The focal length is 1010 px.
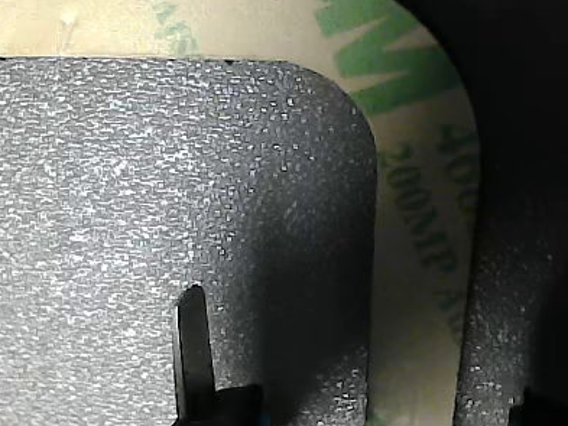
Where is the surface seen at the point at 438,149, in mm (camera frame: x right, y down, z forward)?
(17, -7, 109)

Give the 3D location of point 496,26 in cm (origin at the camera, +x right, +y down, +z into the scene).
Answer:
(2.2, -2.0, 10.3)

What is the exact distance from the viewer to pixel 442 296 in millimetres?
115

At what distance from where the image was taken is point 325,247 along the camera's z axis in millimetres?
117

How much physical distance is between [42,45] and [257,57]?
24mm

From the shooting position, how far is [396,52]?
10.4 centimetres

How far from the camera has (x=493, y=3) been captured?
3.99 inches

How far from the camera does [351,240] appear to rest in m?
0.116

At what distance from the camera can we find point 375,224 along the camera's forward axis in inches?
4.49

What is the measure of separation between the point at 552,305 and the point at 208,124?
0.152 feet

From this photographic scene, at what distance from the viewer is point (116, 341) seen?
128 mm

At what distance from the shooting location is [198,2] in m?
0.103

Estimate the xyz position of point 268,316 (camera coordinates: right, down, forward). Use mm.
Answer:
(-2, 13, 123)

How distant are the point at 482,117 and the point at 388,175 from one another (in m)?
0.012

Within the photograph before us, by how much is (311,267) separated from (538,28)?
0.039 metres

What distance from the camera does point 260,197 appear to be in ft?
0.379
